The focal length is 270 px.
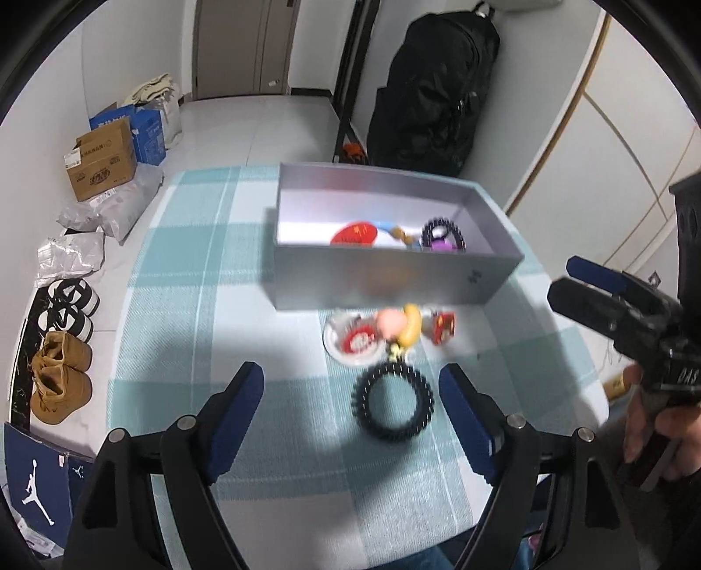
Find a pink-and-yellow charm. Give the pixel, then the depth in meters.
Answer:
(398, 326), 0.170 meters

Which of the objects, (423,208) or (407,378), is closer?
(407,378)

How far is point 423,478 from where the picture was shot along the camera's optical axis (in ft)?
0.436

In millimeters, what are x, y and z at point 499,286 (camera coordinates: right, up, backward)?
(126, 10, -204)

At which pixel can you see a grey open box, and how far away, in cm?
(394, 280), 17.4 cm

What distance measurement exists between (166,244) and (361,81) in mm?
1358

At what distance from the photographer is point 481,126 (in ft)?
1.409

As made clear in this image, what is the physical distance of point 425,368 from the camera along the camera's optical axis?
7.00 inches

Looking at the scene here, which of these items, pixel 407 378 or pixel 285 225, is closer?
pixel 407 378

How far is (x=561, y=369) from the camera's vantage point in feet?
0.644

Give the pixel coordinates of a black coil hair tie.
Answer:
(393, 405)

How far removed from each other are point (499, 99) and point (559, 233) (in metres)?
0.365

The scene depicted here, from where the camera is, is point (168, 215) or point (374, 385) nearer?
point (374, 385)

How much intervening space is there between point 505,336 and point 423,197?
14.7 cm

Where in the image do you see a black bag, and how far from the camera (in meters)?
(433, 87), 0.352 meters

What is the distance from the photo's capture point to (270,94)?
178.0cm

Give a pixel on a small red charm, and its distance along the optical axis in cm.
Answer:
[442, 326], 18.2 cm

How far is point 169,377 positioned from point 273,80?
8.196 ft

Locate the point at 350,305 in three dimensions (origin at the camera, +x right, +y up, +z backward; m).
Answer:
(0.000, -0.004, -0.190)

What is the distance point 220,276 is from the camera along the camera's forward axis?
7.44 inches

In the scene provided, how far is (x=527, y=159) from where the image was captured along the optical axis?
0.345 meters

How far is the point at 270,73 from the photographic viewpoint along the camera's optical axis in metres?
1.604
